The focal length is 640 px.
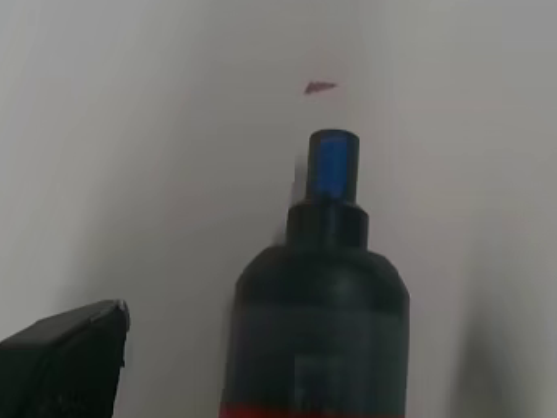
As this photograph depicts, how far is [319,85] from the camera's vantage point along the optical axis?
0.147 meters

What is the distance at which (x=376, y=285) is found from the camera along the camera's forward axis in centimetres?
11.2

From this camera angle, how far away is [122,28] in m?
0.156

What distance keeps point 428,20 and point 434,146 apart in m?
0.032

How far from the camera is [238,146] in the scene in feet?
0.472

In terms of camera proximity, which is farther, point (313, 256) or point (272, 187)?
point (272, 187)

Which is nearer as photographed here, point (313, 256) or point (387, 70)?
point (313, 256)

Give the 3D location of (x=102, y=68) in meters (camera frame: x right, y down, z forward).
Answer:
(-0.041, -0.032, 0.152)

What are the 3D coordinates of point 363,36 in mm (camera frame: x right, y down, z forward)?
(20, -40, 151)

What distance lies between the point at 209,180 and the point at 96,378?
6.3 centimetres

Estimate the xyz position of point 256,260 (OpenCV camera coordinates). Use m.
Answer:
(-0.004, 0.010, 0.119)

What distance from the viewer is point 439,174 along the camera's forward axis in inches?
5.45

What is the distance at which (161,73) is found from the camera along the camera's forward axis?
151mm

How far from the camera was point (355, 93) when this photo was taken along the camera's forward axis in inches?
5.76

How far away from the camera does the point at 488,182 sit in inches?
5.38

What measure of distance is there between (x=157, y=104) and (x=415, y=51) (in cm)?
6.0

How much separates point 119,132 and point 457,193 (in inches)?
3.00

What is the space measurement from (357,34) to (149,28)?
4.9cm

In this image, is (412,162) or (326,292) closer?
(326,292)

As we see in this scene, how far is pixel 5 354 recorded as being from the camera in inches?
2.81

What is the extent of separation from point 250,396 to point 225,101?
0.228 ft
